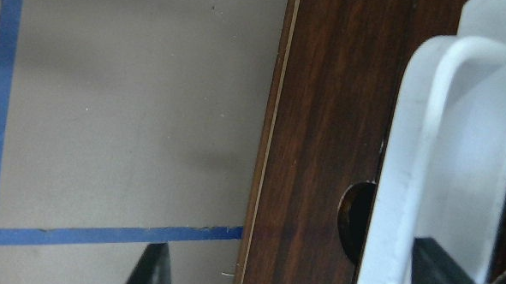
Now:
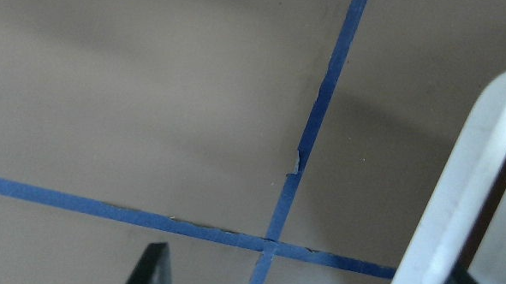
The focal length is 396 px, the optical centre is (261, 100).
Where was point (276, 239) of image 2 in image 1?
out of view
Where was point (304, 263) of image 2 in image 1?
[40, 248]
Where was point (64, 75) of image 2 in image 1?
out of view
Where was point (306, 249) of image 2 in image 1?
[38, 230]
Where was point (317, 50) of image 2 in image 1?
out of view
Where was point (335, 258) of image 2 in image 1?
[81, 233]
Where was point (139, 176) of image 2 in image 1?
out of view
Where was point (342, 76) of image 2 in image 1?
[25, 11]
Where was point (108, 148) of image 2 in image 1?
out of view
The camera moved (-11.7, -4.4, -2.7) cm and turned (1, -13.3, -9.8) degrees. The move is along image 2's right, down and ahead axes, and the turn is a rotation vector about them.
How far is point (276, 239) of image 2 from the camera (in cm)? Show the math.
Same point in image 1: out of view, so can't triangulate
Depth by eye ~ 27.4 cm
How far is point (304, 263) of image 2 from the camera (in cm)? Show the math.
Same point in image 1: (40, 248)
Lens distortion: small
With the camera's turn undone = (40, 248) rotated by (-1, 13.3, 9.8) degrees = (128, 212)
Shift in x = 128 - 304 = -176 px
Pixels from centre = 128 - 261 = -133 px
Depth = (focal length * move right - pixels from centre * move ahead) / shift = (396 * (-11.7) - (-133) * (-2.7)) / (-176) = (-4633.2 - 359.1) / (-176) = -4992.3 / (-176) = 28.4 cm
